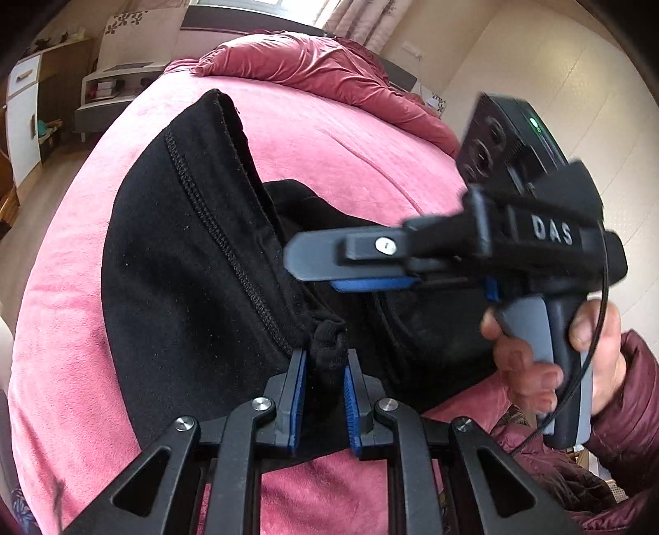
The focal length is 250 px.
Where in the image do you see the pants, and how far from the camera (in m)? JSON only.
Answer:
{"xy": [185, 255], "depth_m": 0.133}

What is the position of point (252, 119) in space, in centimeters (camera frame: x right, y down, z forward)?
(-15.5, -36.0, 44.2)

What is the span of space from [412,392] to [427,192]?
1.654 ft

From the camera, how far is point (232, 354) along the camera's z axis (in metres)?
0.13

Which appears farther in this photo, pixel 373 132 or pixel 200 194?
pixel 373 132

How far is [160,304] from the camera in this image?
5.28 inches

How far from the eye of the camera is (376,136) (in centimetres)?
72.2

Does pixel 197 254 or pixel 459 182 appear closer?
pixel 197 254

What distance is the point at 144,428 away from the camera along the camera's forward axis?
0.11m

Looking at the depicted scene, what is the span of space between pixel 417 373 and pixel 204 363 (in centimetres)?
17.3

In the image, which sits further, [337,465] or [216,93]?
[337,465]

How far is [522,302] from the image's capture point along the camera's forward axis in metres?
0.10

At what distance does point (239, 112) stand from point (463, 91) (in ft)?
8.17

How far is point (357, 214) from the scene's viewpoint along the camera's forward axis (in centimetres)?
34.8

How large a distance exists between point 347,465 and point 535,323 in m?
0.17

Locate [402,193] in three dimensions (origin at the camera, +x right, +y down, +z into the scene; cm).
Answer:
(15.9, -18.9, 47.0)

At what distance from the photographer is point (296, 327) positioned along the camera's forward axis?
124mm

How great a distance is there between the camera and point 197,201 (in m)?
0.13
